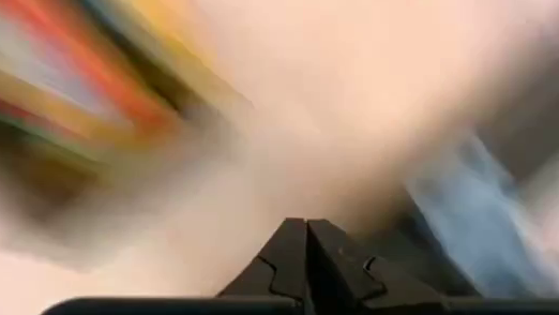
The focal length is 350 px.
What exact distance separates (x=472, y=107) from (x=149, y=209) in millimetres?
190

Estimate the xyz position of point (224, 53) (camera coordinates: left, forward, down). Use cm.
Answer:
(2.6, 16.0, -4.8)

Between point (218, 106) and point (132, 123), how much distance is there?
0.04 m

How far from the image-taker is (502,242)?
9.36 inches

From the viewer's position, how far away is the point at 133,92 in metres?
0.15

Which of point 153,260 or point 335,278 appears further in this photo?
point 153,260

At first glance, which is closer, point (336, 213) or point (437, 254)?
point (437, 254)

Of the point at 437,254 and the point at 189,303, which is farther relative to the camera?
the point at 437,254

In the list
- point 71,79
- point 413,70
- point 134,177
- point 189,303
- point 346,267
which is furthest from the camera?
point 413,70

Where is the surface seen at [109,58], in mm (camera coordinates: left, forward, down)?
(71, 143, -41)

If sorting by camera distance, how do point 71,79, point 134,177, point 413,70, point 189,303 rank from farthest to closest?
1. point 413,70
2. point 134,177
3. point 71,79
4. point 189,303

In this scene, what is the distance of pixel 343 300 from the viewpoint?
6.7cm

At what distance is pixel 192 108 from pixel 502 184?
0.652ft

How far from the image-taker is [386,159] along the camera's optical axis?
199 millimetres

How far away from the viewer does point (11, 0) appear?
129 millimetres

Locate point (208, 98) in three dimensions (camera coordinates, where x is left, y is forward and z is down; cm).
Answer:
(3.4, 16.4, -2.8)

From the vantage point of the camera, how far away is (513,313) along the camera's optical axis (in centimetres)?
3.5

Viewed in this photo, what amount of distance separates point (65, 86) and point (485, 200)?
0.24m

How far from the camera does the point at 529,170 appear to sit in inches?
8.87

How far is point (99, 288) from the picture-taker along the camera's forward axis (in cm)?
18.1

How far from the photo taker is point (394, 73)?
185 millimetres

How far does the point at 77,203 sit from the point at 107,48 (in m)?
0.07

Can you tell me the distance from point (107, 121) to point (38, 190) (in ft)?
0.15
